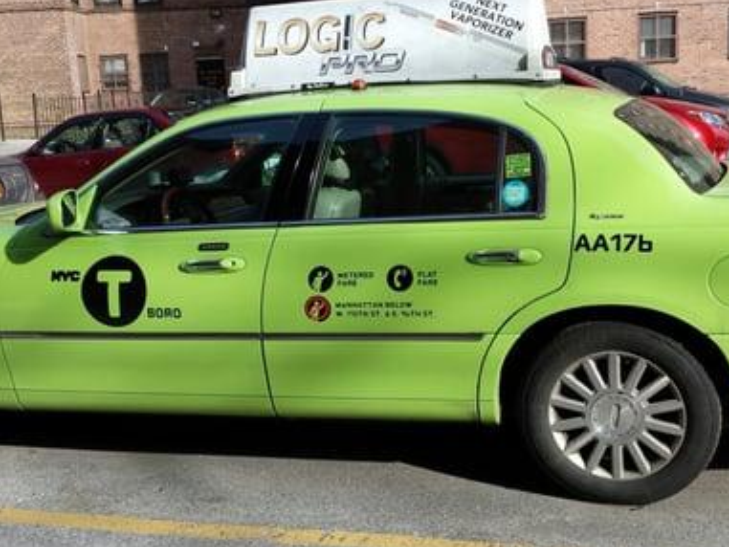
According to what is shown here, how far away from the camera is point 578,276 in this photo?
3.93m

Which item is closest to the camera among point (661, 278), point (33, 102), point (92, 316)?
point (661, 278)

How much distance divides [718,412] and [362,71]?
215 centimetres

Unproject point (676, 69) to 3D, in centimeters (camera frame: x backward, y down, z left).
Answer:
(-2912, -561, -858)

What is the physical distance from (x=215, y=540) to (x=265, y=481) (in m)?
0.59

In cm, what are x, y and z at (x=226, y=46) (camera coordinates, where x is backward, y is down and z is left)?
(-3544, -747, 453)

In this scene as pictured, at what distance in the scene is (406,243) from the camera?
163 inches

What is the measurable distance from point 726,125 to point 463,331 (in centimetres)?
973

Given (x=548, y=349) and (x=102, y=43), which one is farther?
(x=102, y=43)

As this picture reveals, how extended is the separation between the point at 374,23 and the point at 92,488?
2.43 metres

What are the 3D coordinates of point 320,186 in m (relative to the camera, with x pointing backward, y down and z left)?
(-4.35, -0.35, 0.18)

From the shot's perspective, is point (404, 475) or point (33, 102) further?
point (33, 102)

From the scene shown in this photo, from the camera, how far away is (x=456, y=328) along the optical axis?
13.5 ft

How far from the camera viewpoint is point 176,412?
458 cm

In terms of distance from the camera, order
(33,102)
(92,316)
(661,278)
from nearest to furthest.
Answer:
(661,278)
(92,316)
(33,102)

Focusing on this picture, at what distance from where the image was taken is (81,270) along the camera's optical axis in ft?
14.9

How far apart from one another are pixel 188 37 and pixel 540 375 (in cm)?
3314

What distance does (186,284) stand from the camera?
439 centimetres

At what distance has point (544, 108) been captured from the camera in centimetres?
420

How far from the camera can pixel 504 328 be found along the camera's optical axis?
4044 mm

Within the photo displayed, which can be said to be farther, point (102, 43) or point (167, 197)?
point (102, 43)

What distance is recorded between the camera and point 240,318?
14.2 ft

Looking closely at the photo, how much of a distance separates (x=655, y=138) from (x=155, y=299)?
2.14 meters
